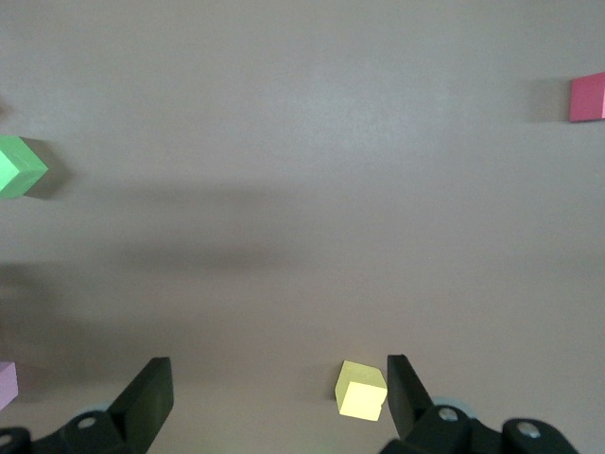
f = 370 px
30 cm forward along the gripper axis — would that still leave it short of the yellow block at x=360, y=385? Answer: Yep
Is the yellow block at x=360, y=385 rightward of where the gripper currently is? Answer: Yep
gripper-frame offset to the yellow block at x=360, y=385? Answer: Right: 9.9 cm / down: 22.3 cm / forward: 36.7 cm
